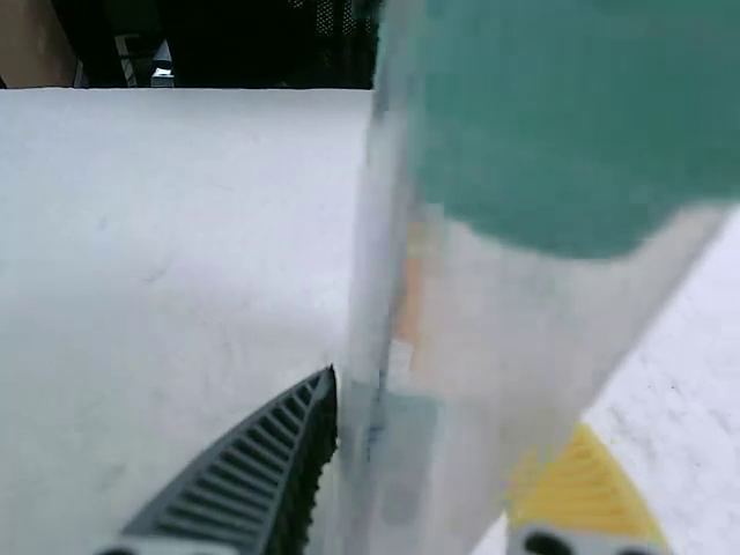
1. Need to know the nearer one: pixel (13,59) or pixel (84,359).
pixel (84,359)
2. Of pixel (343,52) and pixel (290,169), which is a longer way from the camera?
pixel (343,52)
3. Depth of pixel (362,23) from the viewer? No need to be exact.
approximately 21 in
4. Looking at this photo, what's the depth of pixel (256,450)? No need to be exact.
approximately 4 in
